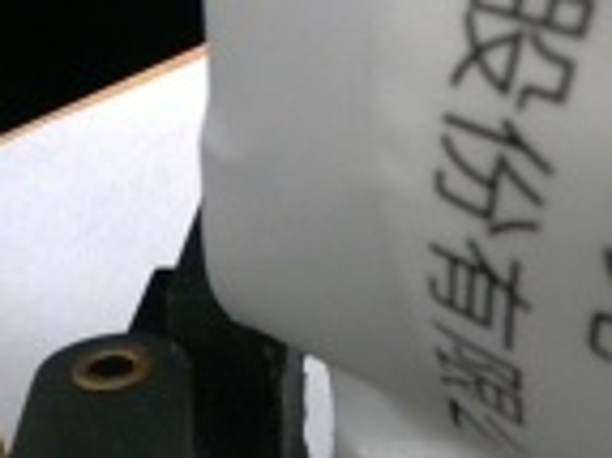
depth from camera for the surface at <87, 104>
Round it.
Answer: 41 cm
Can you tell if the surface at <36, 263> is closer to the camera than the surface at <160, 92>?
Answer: yep
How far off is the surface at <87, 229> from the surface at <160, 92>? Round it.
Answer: 8 cm
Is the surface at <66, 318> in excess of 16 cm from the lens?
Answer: yep
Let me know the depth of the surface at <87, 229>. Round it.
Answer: 34 cm
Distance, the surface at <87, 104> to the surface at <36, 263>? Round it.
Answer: 10 cm
